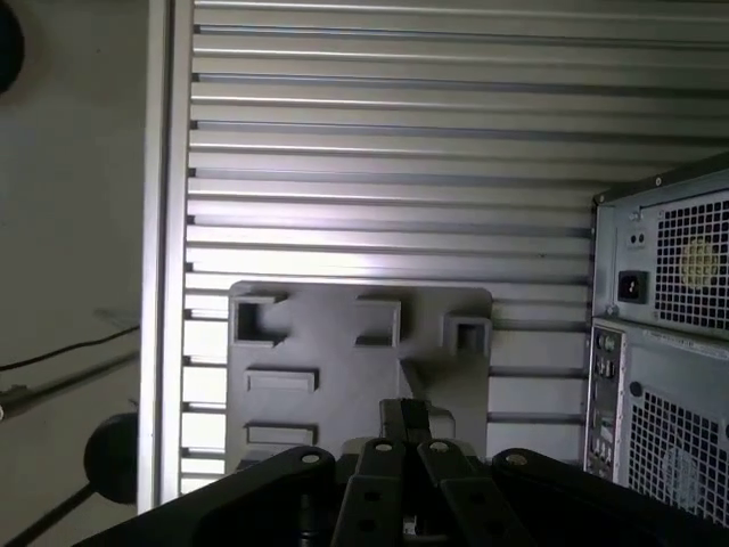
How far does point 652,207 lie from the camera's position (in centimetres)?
31.5

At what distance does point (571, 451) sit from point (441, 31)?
1.208 ft

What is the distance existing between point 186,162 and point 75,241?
1.003 meters

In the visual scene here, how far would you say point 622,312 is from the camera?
34.6cm

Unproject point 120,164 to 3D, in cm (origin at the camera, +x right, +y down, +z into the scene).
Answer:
(-63.9, -29.6, 116.4)

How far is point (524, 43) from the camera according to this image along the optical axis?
0.368 m

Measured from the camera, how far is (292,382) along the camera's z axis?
1.197 feet

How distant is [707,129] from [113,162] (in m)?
1.245

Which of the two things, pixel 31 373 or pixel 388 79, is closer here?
pixel 388 79

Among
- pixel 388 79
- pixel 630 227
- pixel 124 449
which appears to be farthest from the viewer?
pixel 124 449

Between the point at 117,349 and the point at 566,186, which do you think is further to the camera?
the point at 117,349

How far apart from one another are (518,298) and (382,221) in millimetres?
131

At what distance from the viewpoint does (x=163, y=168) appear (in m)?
0.379

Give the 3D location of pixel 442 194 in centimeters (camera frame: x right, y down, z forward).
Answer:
(6.4, -7.0, 37.4)

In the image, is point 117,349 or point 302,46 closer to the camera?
point 302,46

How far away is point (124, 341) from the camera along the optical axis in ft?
3.873

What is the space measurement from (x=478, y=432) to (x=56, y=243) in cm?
123.2

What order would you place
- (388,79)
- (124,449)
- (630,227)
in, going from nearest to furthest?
(630,227) < (388,79) < (124,449)

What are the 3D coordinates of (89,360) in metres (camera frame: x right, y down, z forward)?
(-0.731, 0.218, 1.182)

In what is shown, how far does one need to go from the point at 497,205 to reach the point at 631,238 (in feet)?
0.339

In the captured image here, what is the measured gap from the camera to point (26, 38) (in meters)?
1.154

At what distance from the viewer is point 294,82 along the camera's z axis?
37.3cm

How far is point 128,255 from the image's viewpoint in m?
1.173
